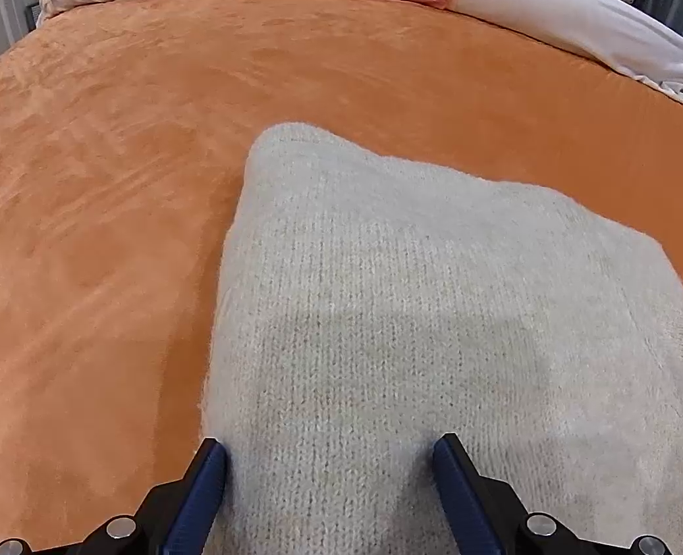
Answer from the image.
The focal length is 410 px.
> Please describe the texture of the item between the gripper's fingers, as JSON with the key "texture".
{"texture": "soft, slightly fuzzy knit with fine vertical rows of stitches"}
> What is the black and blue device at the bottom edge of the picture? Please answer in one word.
Gripper
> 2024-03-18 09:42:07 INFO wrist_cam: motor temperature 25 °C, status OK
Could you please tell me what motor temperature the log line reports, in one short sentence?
The log line reports a motor temperature of 25 °C.
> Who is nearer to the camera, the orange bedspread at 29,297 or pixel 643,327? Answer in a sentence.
In the comparison between the orange bedspread at 29,297 and pixel 643,327, the closer to the camera is pixel 643,327.
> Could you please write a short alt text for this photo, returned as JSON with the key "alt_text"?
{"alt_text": "A robot gripper's two fingers over a folded pale knitted item lying on an orange fabric surface"}
